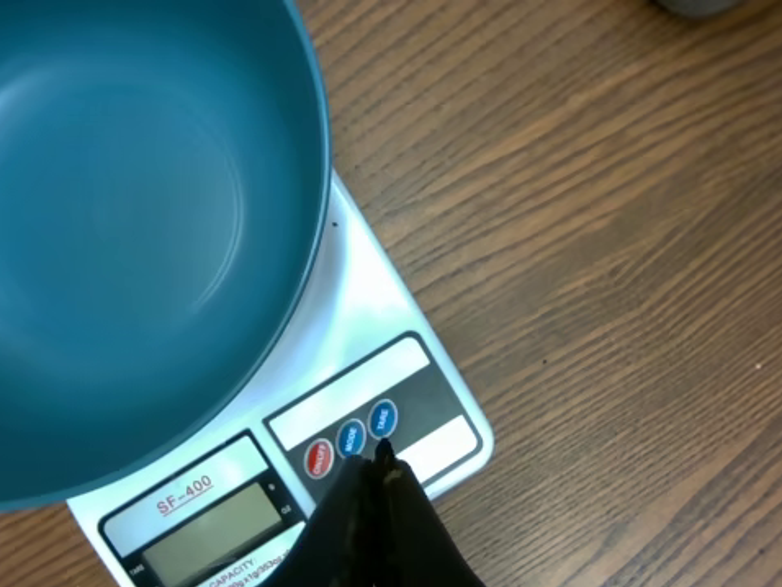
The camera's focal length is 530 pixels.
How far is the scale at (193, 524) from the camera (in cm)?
20.0
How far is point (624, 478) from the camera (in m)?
0.223
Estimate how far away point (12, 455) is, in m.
0.143
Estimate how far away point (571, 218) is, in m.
0.230
